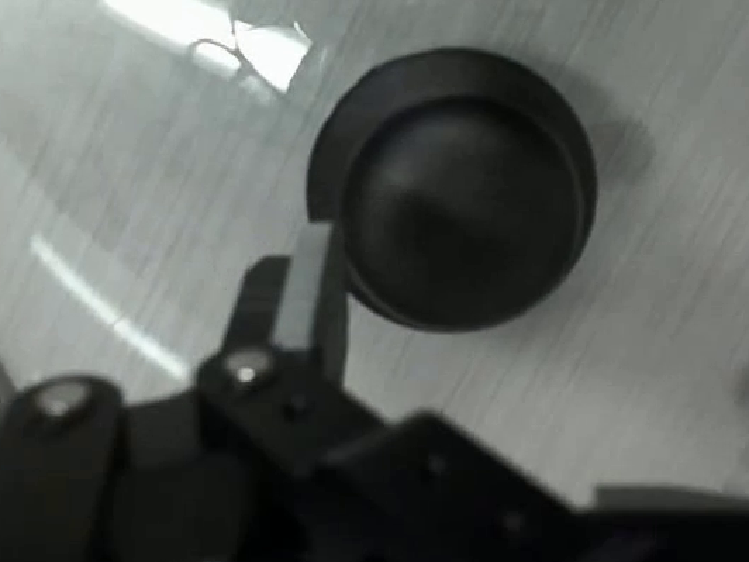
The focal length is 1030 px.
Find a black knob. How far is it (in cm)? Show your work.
Position in the image: (451, 155)
Endpoints: (385, 64), (525, 310)
Size in pixels = sqrt((525 - 385)^2 + (310 - 64)^2) = 283 px
Actual size ≈ 6.1 cm
Distance from the camera = focal length * actual size / size in pixels = 1030 * 6.1 / 283 = 22.2 cm
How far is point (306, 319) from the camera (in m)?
0.13
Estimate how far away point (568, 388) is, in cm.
25.5
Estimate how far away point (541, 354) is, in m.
0.25
